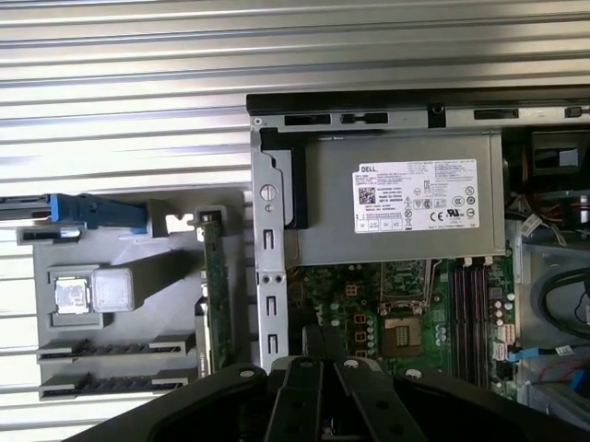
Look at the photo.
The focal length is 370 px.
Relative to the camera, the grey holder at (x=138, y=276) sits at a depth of 249 mm.
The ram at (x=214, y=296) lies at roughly 311 mm from the camera.
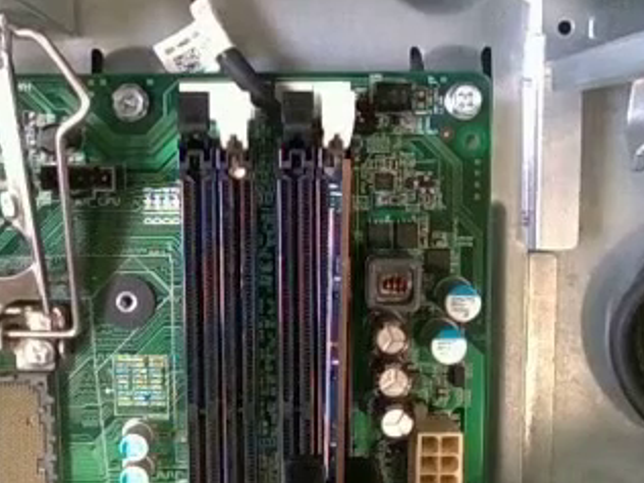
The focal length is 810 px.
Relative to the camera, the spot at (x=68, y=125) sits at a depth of 151 mm.
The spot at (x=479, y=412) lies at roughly 186 mm from the camera.
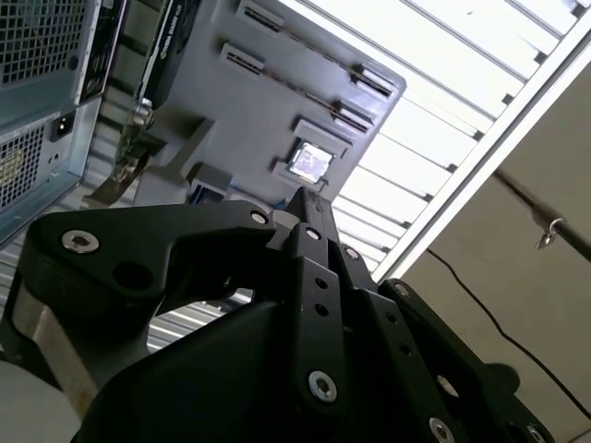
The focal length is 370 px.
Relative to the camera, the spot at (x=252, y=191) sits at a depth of 385 mm.
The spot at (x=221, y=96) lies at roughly 334 mm from the camera.
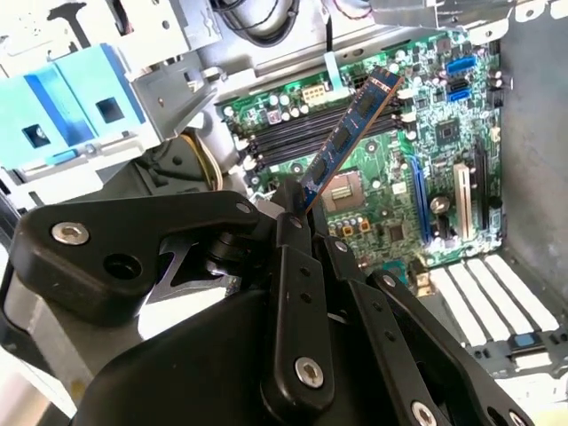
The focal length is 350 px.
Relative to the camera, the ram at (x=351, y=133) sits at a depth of 134 mm.
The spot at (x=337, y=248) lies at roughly 123 mm from the camera.
